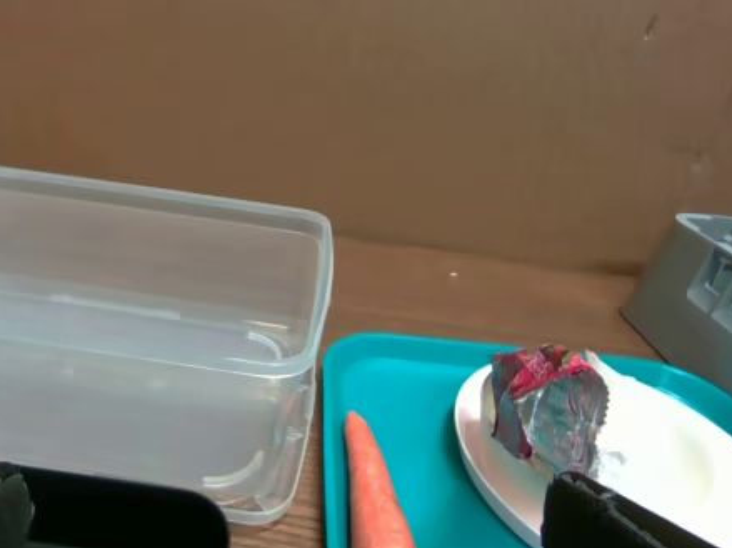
Figure out the distance from the fingertips to the white round plate at (692, 475).
a: 32.4 cm
b: 65.3 cm
c: 131.5 cm
d: 16.1 cm
a: 32.4 cm
Do we move right or left to line up with the teal tray at (396, 375)?
a: right
b: left
a: right
How much reach is still needed along the approach axis to get level with the teal tray at (396, 375)?
a: 14.7 cm
b: 8.3 cm
c: 25.9 cm
c: 25.9 cm
